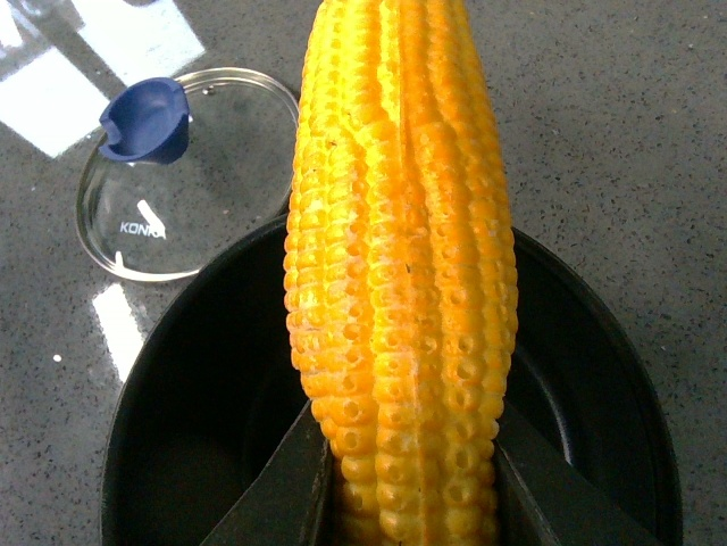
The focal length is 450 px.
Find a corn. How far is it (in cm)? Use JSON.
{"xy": [402, 292], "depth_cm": 7.3}
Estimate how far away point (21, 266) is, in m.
0.307
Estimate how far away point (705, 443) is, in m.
0.184
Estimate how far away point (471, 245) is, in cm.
7.7
